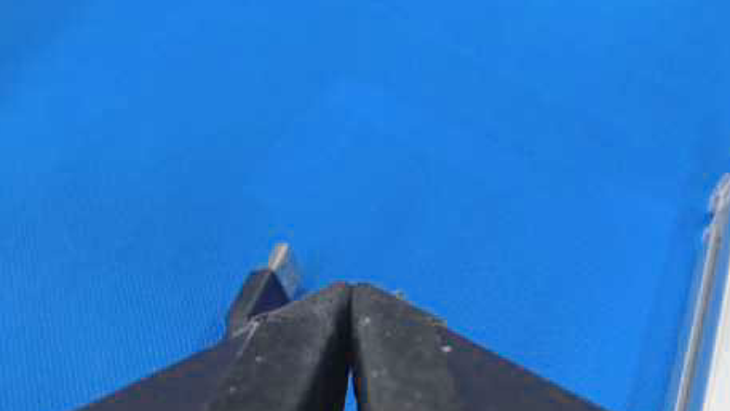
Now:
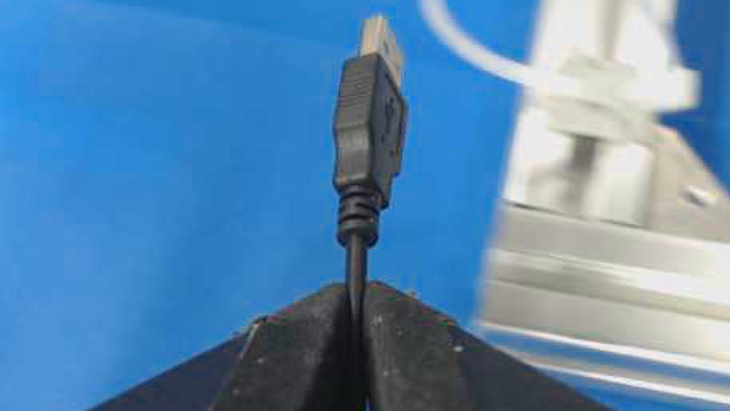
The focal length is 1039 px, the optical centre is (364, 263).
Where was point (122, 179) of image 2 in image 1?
out of view
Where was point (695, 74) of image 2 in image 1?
out of view
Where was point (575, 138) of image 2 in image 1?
out of view
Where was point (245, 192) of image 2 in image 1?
out of view
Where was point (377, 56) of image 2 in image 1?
moved
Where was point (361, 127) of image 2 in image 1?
moved
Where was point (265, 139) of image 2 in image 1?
out of view
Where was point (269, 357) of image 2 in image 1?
on the gripper
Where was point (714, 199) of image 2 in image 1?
out of view
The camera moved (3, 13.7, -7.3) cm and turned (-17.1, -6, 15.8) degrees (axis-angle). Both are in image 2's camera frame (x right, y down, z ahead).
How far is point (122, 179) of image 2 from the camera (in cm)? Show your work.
Match in image 1: out of view, so can't triangulate
Depth by eye ≈ 26.2 cm
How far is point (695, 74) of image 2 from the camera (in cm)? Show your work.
Match in image 1: out of view, so can't triangulate
Depth by eye ≈ 27.1 cm
